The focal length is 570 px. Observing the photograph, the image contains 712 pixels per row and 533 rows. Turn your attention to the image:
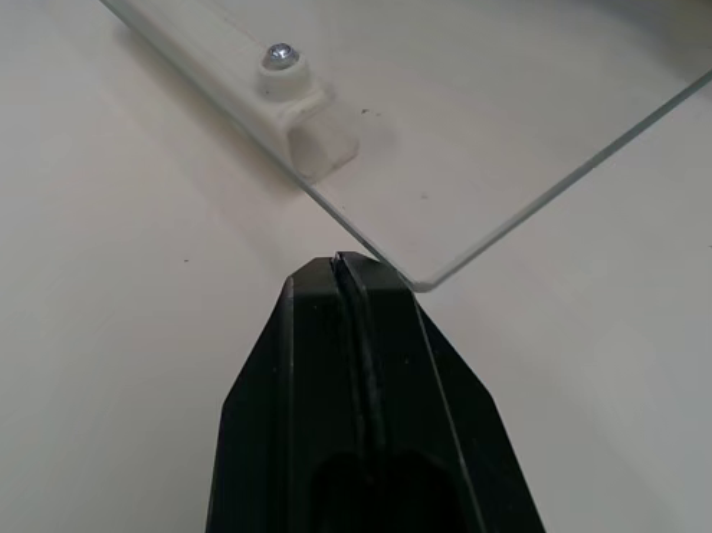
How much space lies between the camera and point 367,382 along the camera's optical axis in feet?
0.212

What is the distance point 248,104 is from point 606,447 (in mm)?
109

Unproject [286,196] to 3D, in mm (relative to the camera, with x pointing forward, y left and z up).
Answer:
(144, 18, 18)

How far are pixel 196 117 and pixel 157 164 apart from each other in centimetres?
2.1

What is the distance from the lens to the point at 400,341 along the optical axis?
7.0 cm

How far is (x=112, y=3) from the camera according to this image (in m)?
0.188

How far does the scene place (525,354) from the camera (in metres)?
0.110

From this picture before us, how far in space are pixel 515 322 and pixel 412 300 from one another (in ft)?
0.135

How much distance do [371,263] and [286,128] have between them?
0.204 feet

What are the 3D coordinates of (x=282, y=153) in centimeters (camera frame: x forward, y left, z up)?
(14.4, 1.9, 3.0)

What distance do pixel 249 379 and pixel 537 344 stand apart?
6.4 centimetres

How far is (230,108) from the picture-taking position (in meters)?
0.151

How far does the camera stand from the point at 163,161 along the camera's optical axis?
0.526 ft

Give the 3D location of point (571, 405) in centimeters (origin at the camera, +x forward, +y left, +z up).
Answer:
(10.7, -3.9, -2.5)

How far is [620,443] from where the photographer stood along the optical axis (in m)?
0.104

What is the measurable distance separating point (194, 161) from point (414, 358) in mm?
112

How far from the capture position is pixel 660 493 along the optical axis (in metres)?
0.099

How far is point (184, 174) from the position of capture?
0.510 feet
